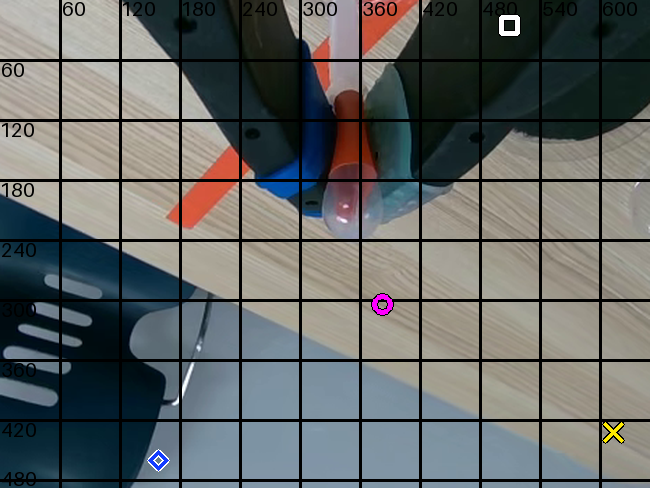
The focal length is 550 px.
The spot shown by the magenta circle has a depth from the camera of 447 millimeters.
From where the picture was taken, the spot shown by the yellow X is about 597 millimeters away.
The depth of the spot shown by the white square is 72 millimeters.
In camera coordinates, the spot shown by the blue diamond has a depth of 924 millimeters.
